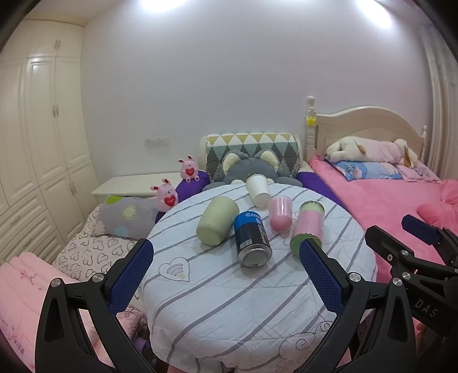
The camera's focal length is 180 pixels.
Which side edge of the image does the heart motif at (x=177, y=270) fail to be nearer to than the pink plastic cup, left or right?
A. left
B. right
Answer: B
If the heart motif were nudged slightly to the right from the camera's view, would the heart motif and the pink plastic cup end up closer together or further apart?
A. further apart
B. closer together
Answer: B
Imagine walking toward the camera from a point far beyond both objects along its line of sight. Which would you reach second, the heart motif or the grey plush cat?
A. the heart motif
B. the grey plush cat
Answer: A
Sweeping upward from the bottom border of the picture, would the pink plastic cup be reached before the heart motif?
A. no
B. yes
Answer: A
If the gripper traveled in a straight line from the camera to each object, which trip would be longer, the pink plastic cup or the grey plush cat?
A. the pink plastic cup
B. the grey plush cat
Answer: B
